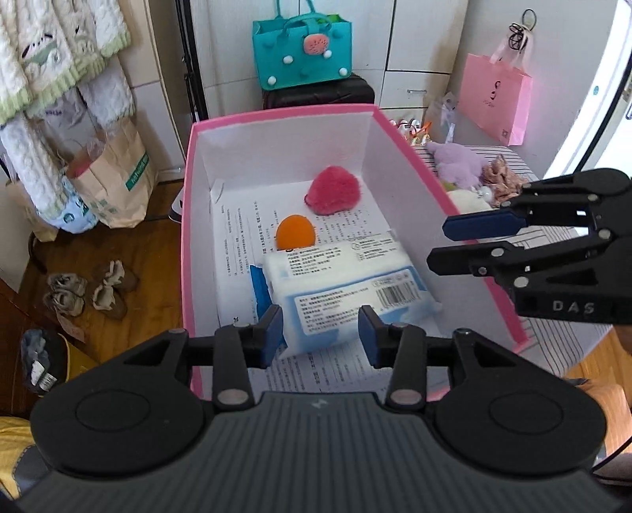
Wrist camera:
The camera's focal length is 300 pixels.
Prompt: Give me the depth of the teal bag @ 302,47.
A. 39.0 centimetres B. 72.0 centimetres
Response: B.

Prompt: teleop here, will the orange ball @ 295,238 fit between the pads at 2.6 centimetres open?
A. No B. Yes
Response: A.

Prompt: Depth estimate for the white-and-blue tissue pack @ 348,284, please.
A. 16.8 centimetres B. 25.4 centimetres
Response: B.

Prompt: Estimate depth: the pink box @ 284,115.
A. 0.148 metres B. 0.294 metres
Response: B.

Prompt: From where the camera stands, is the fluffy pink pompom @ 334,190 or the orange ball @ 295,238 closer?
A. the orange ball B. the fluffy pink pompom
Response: A.

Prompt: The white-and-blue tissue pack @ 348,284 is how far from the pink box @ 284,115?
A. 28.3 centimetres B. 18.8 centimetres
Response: B.

